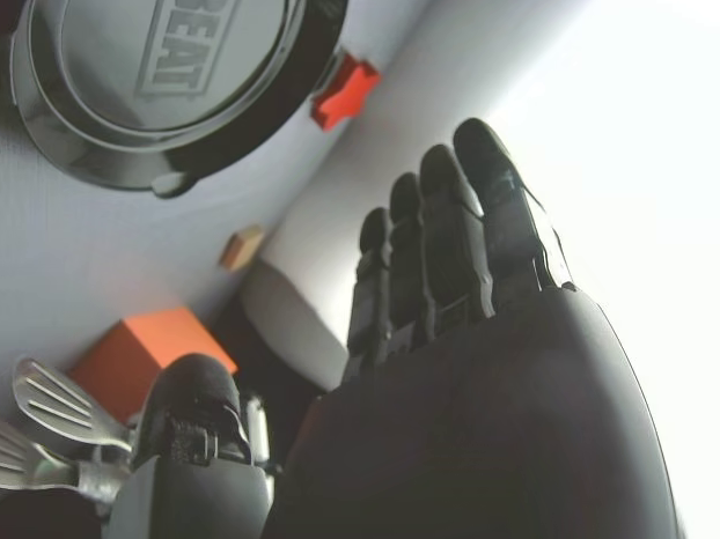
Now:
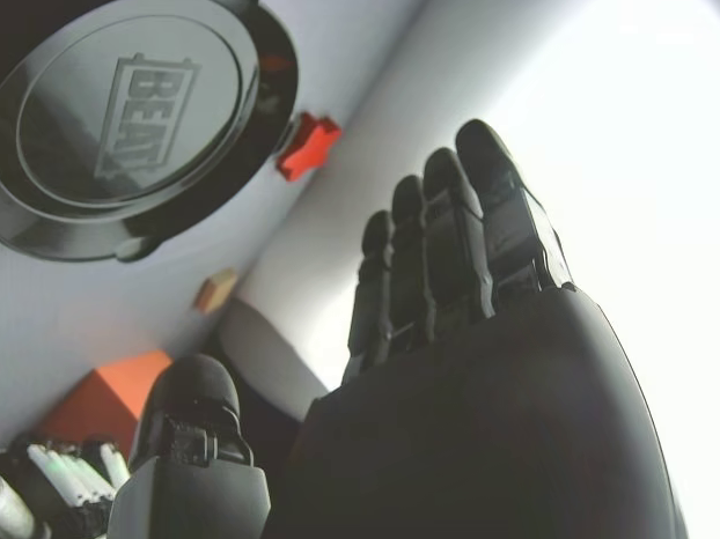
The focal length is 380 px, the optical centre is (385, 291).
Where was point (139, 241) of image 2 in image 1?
[177, 176]
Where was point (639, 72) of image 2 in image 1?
[705, 17]
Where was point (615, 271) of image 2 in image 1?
[659, 238]
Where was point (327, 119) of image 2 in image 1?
[366, 62]
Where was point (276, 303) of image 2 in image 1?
[300, 265]
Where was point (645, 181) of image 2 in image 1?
[701, 139]
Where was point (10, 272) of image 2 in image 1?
[47, 201]
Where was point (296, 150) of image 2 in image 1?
[334, 94]
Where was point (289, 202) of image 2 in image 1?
[320, 158]
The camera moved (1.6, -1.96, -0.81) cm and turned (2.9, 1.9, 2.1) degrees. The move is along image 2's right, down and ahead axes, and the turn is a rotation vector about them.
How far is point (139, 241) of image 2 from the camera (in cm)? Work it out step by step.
Same point in image 1: (177, 176)
Lens distortion: small
With the camera's turn undone = (177, 176) rotated by (-2.9, -1.9, -2.1) degrees = (160, 203)
Shift in y = 203 - 241 = -38 px
Pixels from centre = 203 - 291 = -88 px
Depth = (focal length * move down - pixels from centre * move ahead) / shift = (380 * (-1.96) - (-88) * (-0.81)) / (-38) = (-744.8 - 71.28) / (-38) = -816.08 / (-38) = 21.5 cm
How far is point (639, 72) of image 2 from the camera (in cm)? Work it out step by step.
Same point in image 1: (705, 17)
Lens distortion: too large to triangulate
Depth ≈ 26.4 cm
